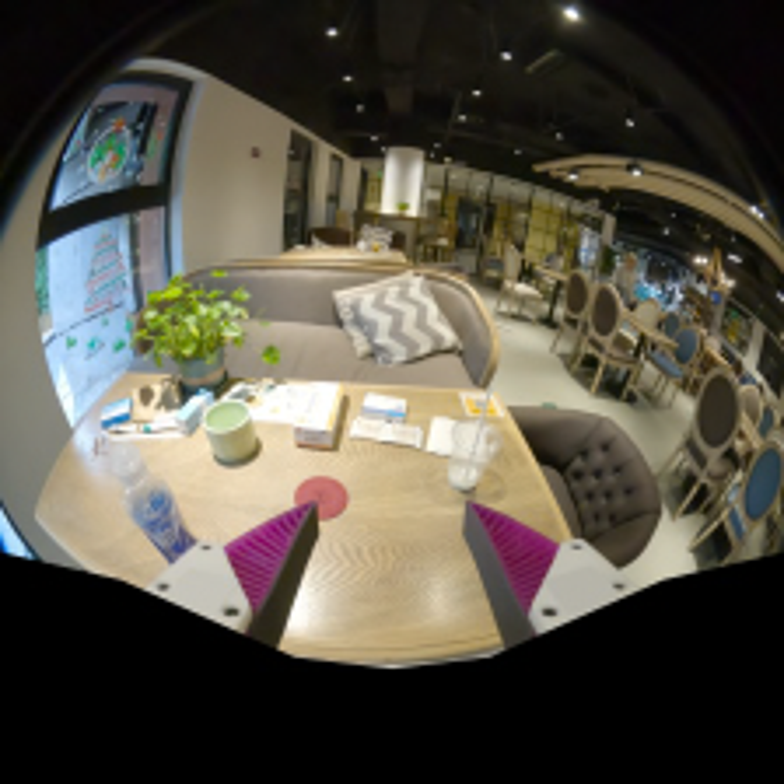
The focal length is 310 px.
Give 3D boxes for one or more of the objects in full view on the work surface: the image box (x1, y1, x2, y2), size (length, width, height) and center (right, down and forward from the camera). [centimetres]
- clear drinking glass: [448, 420, 500, 490], [7.9, 6.9, 10.6], [13.5, 11.6, 52.3] cm

